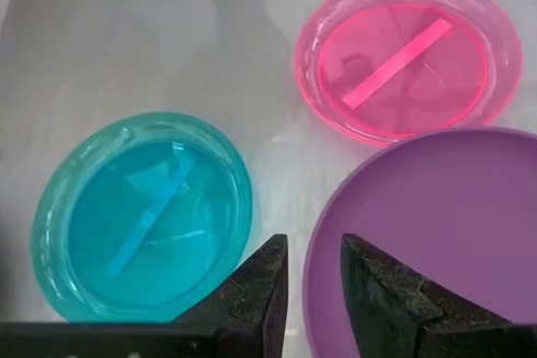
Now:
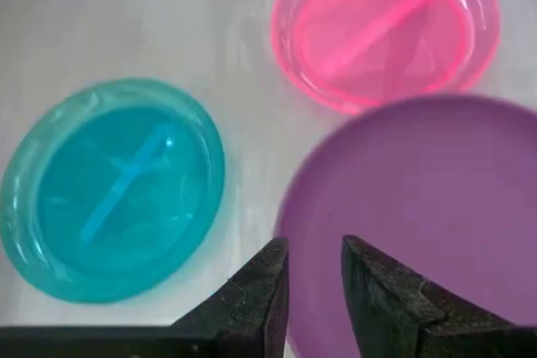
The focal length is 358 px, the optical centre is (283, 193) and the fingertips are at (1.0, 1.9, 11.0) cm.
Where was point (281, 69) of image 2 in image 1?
[306, 103]
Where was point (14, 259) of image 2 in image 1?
[48, 294]
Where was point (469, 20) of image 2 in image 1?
[490, 54]
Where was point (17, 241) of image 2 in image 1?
[49, 276]
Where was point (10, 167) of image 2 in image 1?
[42, 201]
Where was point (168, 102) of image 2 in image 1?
[196, 135]
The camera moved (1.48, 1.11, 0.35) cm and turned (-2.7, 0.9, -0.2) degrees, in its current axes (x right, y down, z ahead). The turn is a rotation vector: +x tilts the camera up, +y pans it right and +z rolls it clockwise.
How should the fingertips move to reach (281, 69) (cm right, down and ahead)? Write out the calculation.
Match in image 1: (306, 103)
Lens distortion: small
Corrected for the turn = (306, 103) rotated by (2.7, -0.9, 0.2) degrees = (301, 85)
Parallax in x = 301 − 281 = 20 px
Pixels from centre = 301 − 283 = 18 px
Depth = (focal length × move right − pixels from centre × move ahead) ÷ parallax = (358 × 1.48 − 18 × 0.35) ÷ 20 = (529.84 − 6.3) ÷ 20 = 523.54 ÷ 20 = 26.2 cm
Right of the camera = (x − centre x) × depth ÷ focal length = (281 − 283) × 26.2 ÷ 358 = -0.1 cm
Down from the camera = (y − centre y) × depth ÷ focal length = (69 − 193) × 26.2 ÷ 358 = -9.1 cm
Offset = (right, down, depth) − fingertips = (-0.1, -9.1, 26.2) − (1.0, 1.9, 11.0) = (-1.1, -11.0, 15.2) cm
Between the fingers? no
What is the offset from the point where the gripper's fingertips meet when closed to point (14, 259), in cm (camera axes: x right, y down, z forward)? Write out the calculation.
Match in image 1: (48, 294)
Lens distortion: small
Corrected for the turn = (48, 294) rotated by (2.7, -0.9, 0.2) degrees = (42, 276)
Parallax in x = 42 − 14 = 28 px
Pixels from centre = 42 − 283 = -241 px
Depth = (focal length × move right − pixels from centre × move ahead) ÷ parallax = (358 × 1.48 − (-241) × 0.35) ÷ 28 = (529.84 − (-84.35)) ÷ 28 = 614.19 ÷ 28 = 21.9 cm
Right of the camera ≈ -16.7 cm
Down from the camera ≈ 4.1 cm
Offset = (right, down, depth) − fingertips = (-16.7, 4.1, 21.9) − (1.0, 1.9, 11.0) = (-17.7, 2.2, 10.9) cm
Between the fingers? no
